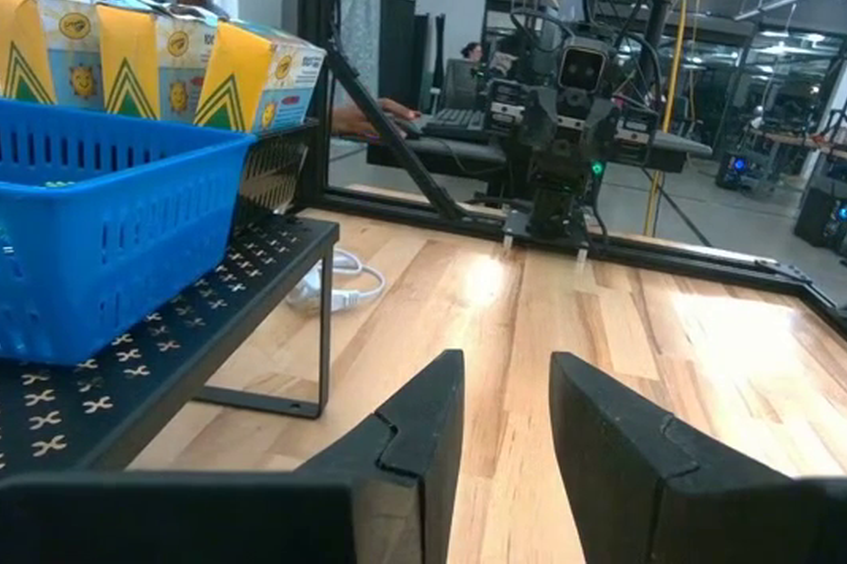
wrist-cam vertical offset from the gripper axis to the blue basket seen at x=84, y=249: Up: 1.7 cm.
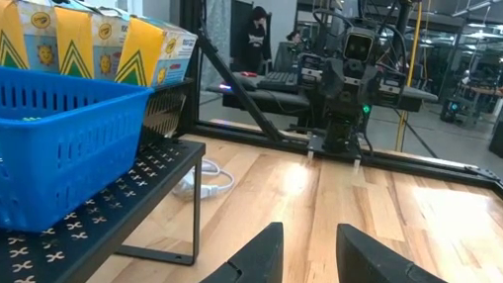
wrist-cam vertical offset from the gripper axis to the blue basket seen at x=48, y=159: Up: 1.6 cm.
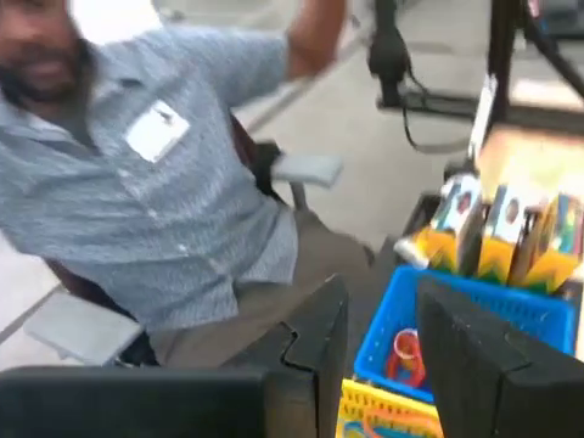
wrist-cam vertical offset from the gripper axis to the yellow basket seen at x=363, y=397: Down: 18.2 cm.
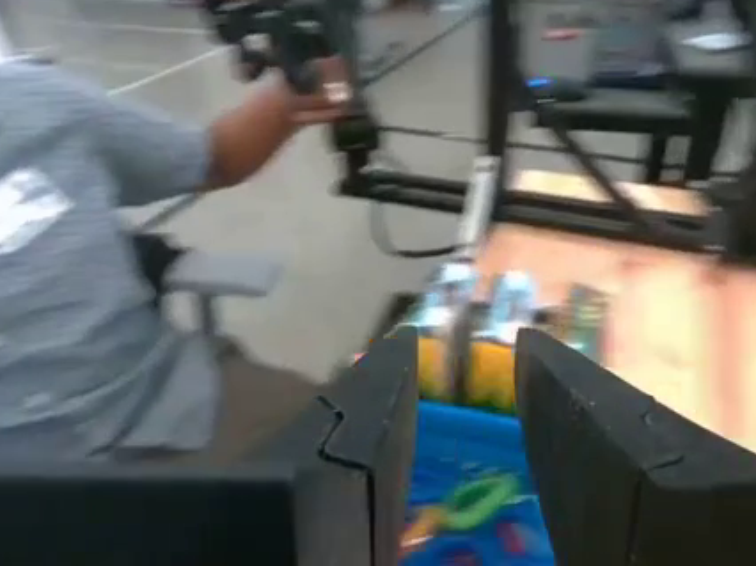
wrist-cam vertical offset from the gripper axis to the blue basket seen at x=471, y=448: Down: 19.3 cm.
